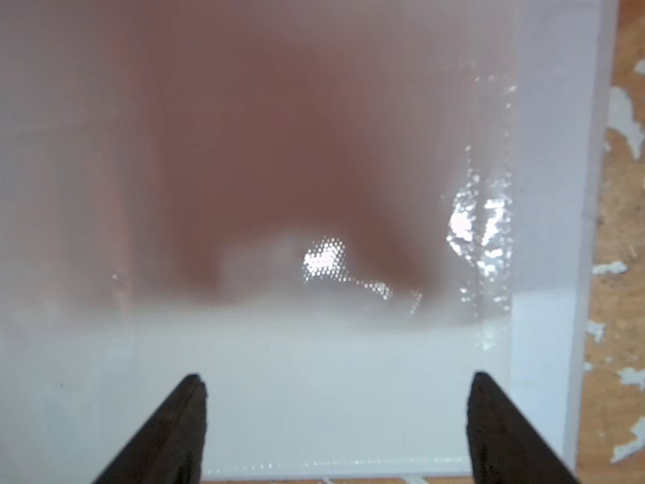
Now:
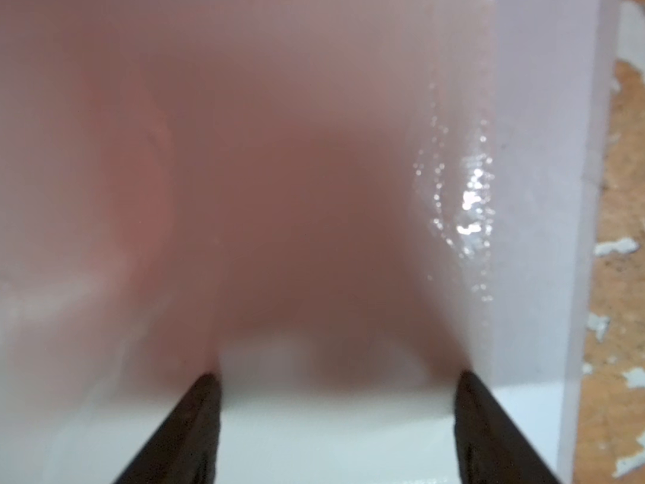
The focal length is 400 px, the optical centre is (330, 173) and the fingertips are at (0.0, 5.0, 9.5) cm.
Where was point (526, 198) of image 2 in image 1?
[539, 229]
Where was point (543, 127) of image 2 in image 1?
[552, 177]
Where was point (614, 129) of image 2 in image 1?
[606, 179]
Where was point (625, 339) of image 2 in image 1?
[619, 343]
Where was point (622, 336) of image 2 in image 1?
[616, 340]
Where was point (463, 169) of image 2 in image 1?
[490, 208]
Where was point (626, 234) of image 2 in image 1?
[617, 259]
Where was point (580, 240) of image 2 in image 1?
[580, 262]
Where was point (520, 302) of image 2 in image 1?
[533, 311]
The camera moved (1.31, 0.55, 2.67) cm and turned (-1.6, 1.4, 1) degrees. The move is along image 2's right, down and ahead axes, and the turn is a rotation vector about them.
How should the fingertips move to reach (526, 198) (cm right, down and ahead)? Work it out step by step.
In image 1: (539, 229)
Lens distortion: small, but non-square pixels can throw off triangulation
Depth: about 8.2 cm
Right of the camera = (x - centre x) * depth / focal length = (526 - 330) * 8.2 / 400 = 4.0 cm
Down from the camera = (y - centre y) * depth / focal length = (198 - 173) * 8.2 / 400 = 0.5 cm
Offset = (right, down, depth) - fingertips = (4.0, 0.5, 8.2) - (0.0, 5.0, 9.5) = (4.0, -4.5, -1.3) cm
Is that point where the fingertips would close? no
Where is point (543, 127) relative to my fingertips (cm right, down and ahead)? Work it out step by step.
In image 1: (552, 177)
Lens distortion: small, but non-square pixels can throw off triangulation
Depth: about 7.7 cm
Right of the camera = (x - centre x) * depth / focal length = (543 - 330) * 7.7 / 400 = 4.1 cm
Down from the camera = (y - centre y) * depth / focal length = (127 - 173) * 7.7 / 400 = -0.9 cm
Offset = (right, down, depth) - fingertips = (4.1, -0.9, 7.7) - (0.0, 5.0, 9.5) = (4.1, -5.9, -1.8) cm
Is that point where the fingertips would close? no
